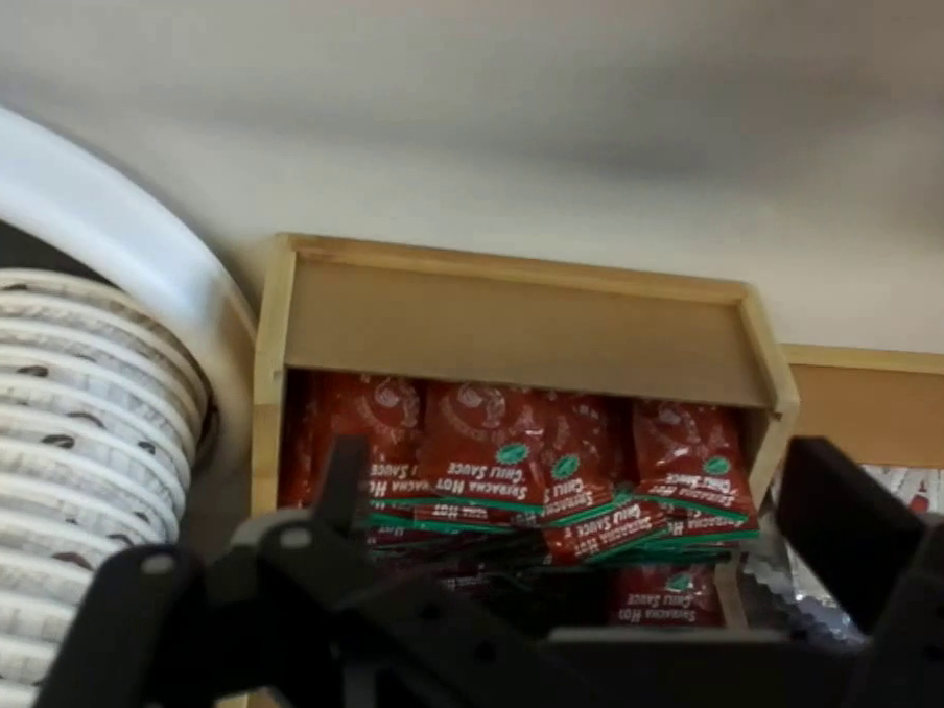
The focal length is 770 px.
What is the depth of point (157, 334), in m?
0.230
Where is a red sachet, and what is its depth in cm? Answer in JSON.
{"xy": [685, 434], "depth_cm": 23.4}
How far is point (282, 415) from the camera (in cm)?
22.4
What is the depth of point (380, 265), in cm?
24.4
